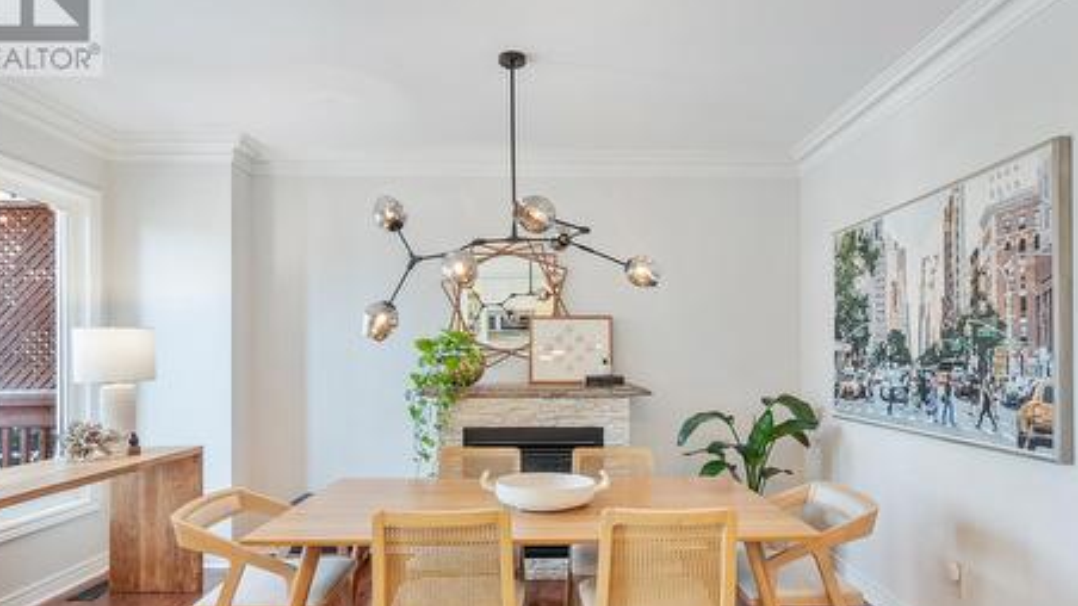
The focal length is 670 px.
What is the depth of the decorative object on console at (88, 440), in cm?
331.8
